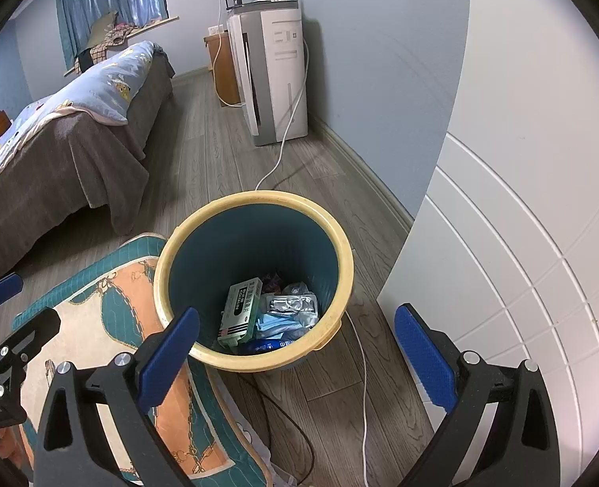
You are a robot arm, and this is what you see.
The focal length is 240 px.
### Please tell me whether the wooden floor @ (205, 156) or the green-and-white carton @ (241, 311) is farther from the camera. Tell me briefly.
The wooden floor is the more distant one.

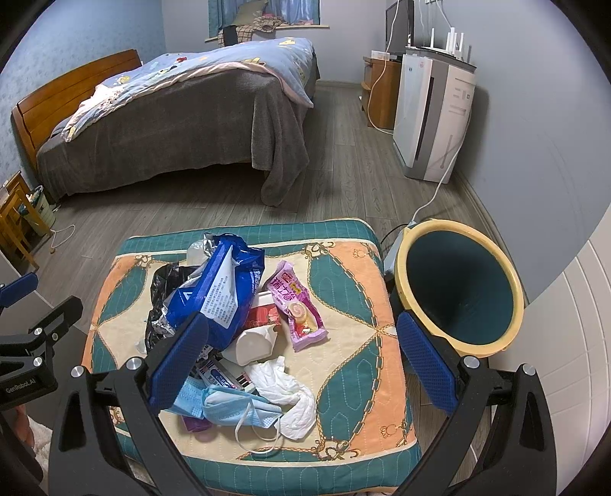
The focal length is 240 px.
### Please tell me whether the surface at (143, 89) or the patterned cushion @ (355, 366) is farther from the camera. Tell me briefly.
The surface at (143, 89) is the more distant one.

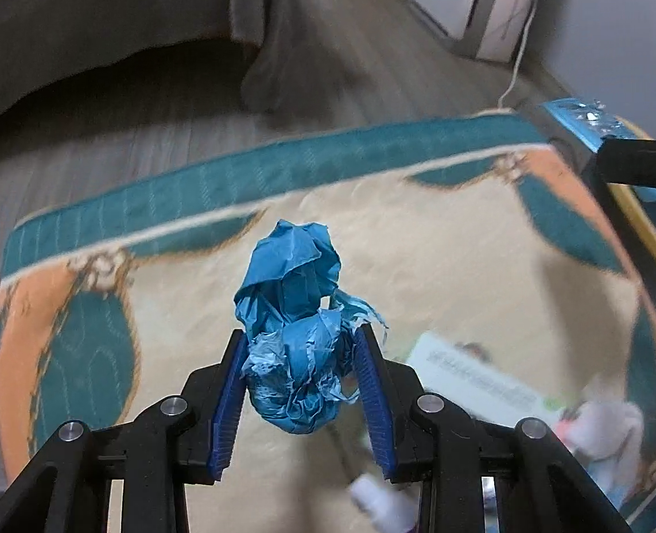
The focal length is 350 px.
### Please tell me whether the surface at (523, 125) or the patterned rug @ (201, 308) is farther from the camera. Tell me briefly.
The surface at (523, 125) is the more distant one.

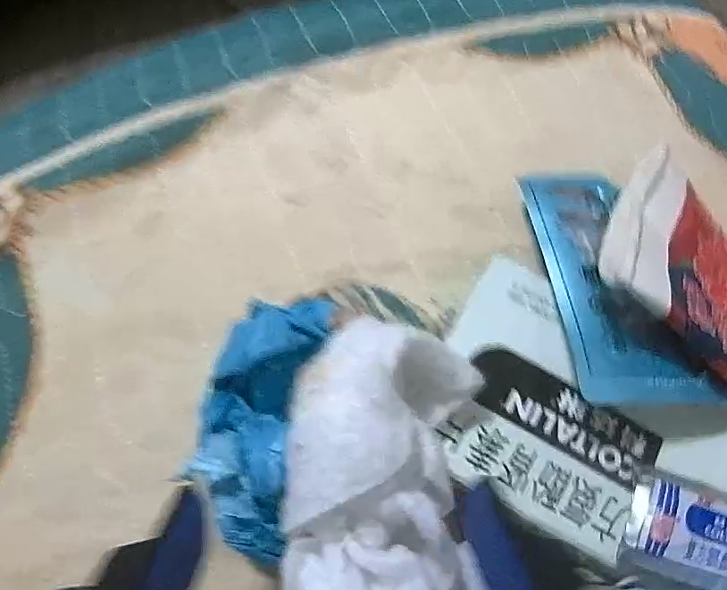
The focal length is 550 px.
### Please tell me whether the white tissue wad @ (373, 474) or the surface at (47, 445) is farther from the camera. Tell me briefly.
The surface at (47, 445) is the more distant one.

